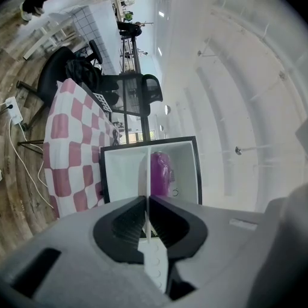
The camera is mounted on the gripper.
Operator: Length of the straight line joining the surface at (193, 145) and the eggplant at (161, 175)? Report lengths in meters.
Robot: 0.354m
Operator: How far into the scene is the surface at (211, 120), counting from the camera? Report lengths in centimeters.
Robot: 341.7cm
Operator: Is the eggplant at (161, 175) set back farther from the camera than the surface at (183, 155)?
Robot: No
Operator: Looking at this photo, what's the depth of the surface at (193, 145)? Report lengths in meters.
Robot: 0.434m
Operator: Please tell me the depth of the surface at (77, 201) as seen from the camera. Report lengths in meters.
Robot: 0.230m
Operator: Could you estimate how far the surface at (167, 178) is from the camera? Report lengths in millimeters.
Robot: 144mm
